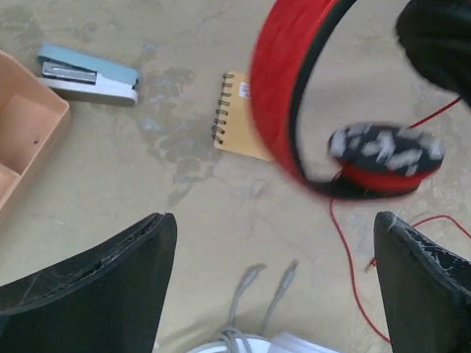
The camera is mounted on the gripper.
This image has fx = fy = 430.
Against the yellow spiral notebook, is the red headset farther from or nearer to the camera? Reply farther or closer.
closer
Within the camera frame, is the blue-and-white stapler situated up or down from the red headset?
up
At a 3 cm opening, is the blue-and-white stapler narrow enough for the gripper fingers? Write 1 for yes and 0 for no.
0
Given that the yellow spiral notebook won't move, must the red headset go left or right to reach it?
left
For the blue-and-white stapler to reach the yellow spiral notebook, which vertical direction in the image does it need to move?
down
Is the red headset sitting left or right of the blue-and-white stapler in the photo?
right
